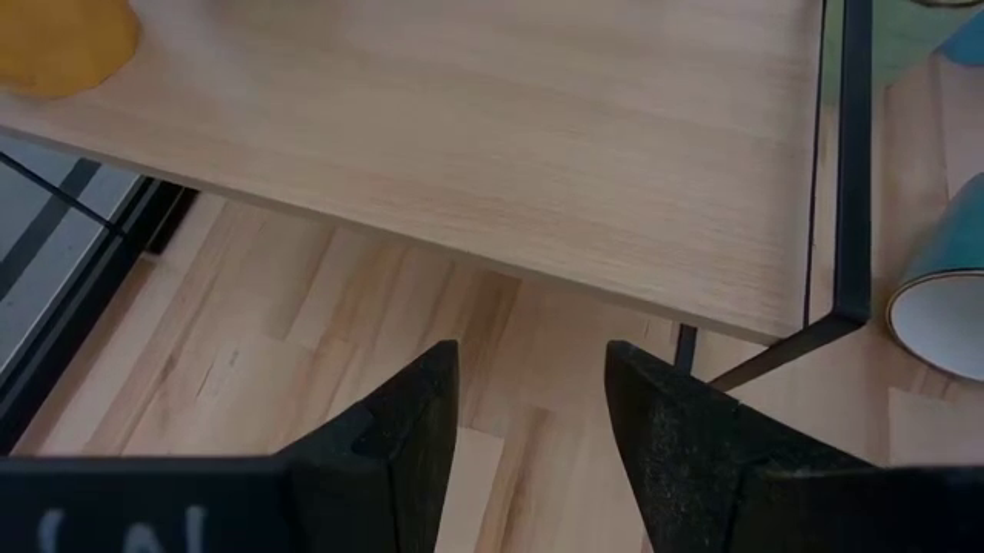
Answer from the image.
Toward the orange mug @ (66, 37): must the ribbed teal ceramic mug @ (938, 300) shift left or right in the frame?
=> Left
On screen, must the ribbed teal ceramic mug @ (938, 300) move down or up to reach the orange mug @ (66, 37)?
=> Up
